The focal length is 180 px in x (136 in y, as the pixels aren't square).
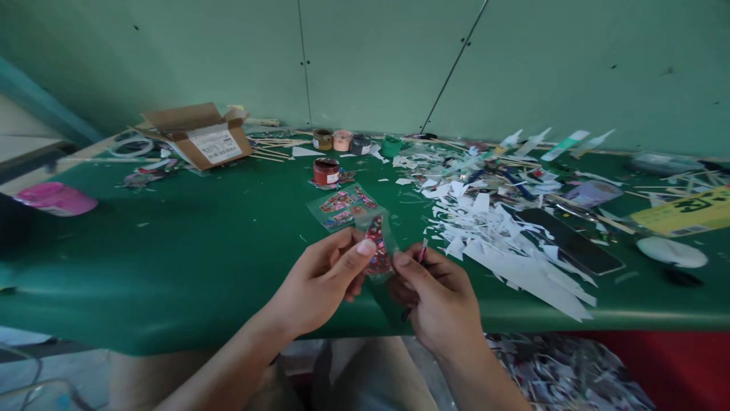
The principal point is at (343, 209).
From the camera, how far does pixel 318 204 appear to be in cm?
35.2

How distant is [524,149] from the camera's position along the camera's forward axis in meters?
0.553

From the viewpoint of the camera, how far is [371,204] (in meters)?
0.361

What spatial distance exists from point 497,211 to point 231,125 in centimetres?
59.0

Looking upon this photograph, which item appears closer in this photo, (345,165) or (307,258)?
(307,258)

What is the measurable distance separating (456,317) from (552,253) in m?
0.297

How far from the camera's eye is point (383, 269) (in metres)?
0.168

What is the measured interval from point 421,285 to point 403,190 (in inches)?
11.70

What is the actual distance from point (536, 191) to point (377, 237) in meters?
0.482

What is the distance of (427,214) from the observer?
1.161 ft

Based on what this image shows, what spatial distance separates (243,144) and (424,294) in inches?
19.53

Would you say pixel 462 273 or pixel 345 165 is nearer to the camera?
pixel 462 273

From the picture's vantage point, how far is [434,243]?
30.7 cm

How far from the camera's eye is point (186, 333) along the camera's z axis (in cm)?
26.2

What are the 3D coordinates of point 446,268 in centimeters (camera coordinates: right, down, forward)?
(9.2, 7.0, 16.5)

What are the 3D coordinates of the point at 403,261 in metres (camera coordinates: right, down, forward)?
(0.052, 0.060, 0.161)

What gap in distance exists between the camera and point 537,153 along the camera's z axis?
24.28 inches

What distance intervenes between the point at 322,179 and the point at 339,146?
189 mm

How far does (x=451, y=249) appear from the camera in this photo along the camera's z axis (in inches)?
11.72

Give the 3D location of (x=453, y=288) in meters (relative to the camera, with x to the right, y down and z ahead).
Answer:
(0.090, 0.086, 0.151)
